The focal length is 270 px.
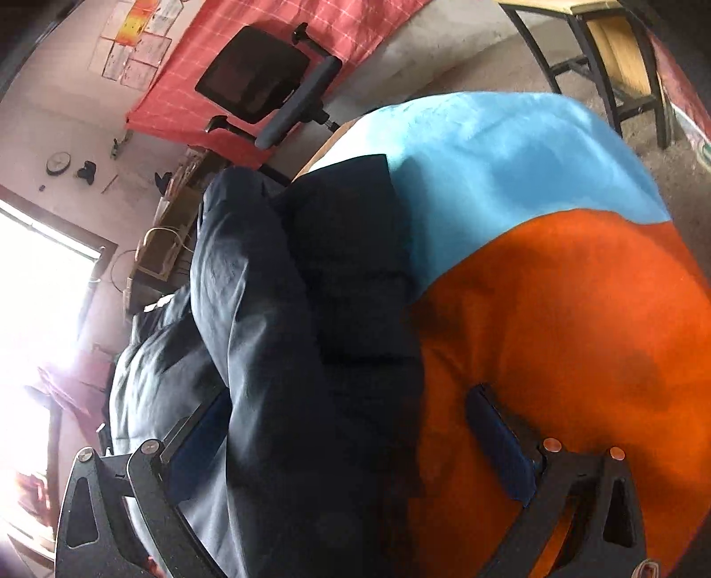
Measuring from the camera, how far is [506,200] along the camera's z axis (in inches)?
3.79

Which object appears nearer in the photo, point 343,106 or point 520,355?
point 520,355

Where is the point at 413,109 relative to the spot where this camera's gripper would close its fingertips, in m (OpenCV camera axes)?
(0.042, -0.181, 0.023)

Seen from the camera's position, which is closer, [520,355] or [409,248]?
[520,355]

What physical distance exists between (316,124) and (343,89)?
10.31 inches

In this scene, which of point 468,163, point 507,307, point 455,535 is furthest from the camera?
point 468,163

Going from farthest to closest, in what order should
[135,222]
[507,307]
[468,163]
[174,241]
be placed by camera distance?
[135,222], [174,241], [468,163], [507,307]

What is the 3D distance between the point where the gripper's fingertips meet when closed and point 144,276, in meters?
1.028

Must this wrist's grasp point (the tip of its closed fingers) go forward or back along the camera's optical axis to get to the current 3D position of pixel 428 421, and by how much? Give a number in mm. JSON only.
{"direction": "back", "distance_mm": 40}

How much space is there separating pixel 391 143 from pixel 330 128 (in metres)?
1.166

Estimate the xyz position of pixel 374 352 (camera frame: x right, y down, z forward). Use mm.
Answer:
(7, 14, 91)

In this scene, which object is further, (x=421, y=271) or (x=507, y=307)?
(x=421, y=271)

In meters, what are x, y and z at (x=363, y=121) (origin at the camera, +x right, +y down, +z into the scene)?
(0.009, -0.157, 0.187)

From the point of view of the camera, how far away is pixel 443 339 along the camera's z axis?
0.101 meters

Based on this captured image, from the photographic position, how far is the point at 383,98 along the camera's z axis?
114.3 cm

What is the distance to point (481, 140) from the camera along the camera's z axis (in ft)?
0.369

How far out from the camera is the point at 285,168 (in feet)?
5.036

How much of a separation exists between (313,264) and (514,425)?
0.091 m

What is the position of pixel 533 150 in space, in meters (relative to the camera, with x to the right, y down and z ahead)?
(0.094, -0.084, 0.101)

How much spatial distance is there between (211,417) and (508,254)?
12.7 cm

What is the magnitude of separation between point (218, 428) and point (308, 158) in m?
1.718

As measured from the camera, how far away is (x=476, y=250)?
0.330 feet

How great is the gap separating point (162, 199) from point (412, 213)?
56.87 inches

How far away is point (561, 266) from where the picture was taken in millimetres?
78

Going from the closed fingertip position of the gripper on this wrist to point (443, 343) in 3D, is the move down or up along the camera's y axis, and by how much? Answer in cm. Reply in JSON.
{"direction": "up", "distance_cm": 2.4}

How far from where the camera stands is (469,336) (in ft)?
0.310

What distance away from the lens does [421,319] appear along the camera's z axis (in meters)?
0.110
